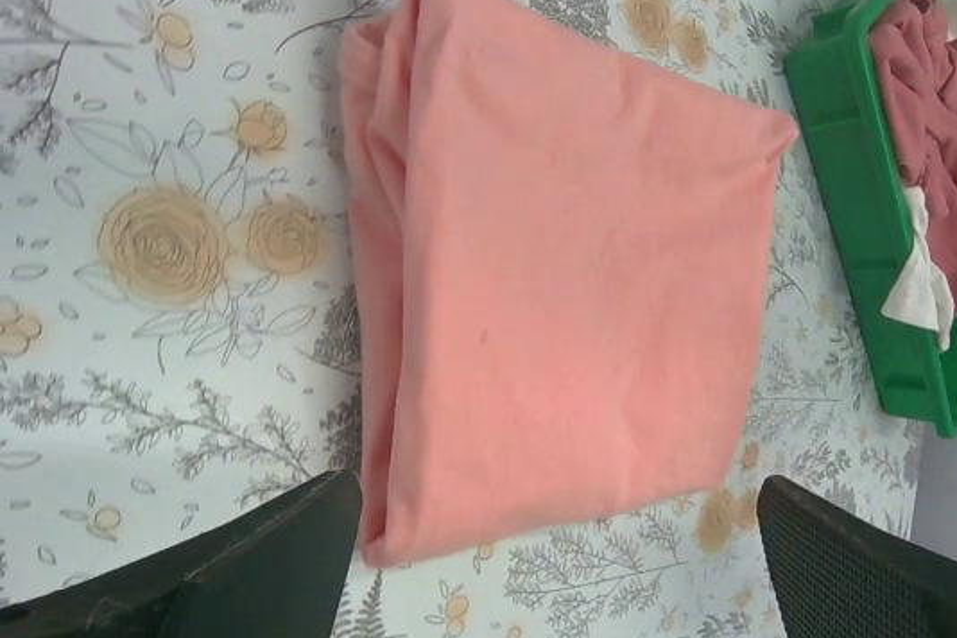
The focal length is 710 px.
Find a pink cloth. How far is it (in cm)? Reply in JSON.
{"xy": [563, 199], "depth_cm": 30.0}
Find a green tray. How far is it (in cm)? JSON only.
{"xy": [922, 382], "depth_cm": 59.0}
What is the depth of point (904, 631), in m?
0.086
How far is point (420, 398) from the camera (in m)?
0.254
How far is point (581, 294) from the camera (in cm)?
31.0
